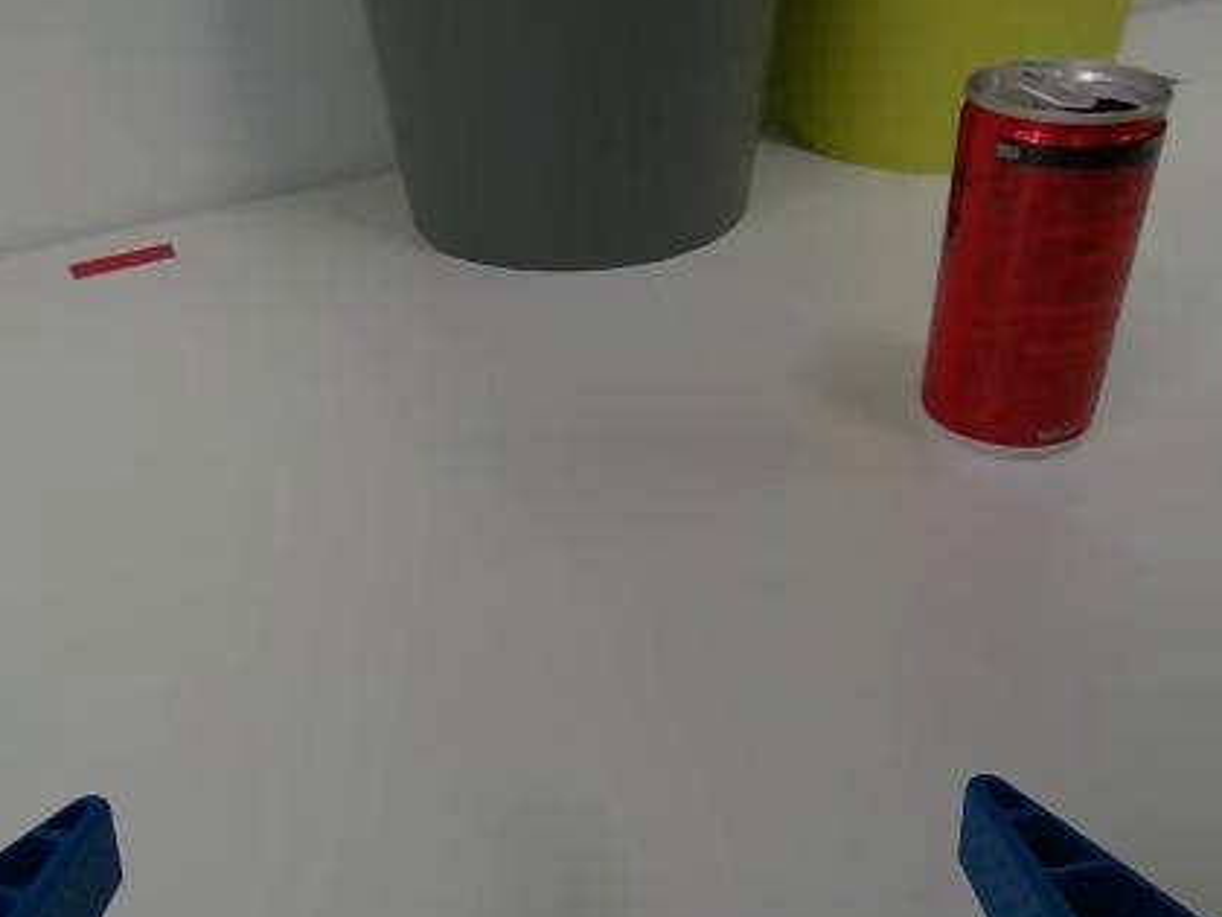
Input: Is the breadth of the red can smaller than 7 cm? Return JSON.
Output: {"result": true}
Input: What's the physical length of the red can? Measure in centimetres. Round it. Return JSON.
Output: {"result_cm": 11}
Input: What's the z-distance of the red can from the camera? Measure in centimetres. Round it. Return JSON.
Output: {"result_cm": 30}
